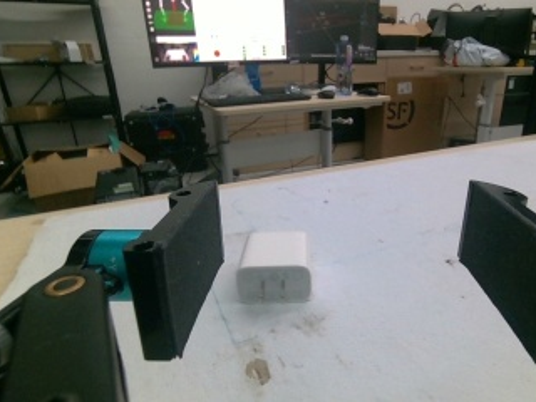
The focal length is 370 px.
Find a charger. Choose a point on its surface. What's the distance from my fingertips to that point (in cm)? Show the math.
Where the fingertips would meet: pixel (341, 225), depth ≈ 11.4 cm
Charger: pixel (275, 267), depth ≈ 22.5 cm
Ahead = object depth − fingertip depth = 22.5 − 11.4 = 11.1 cm
Right of the fingertips ≈ -3.1 cm
Down from the fingertips ≈ 3.3 cm
Distance = √(ahead² + right² + down²) = √(11.1² + (-3.1)² + 3.3²) = 12.0 cm
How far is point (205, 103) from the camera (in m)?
1.49
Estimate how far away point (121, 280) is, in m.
0.08
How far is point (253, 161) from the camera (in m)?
1.96
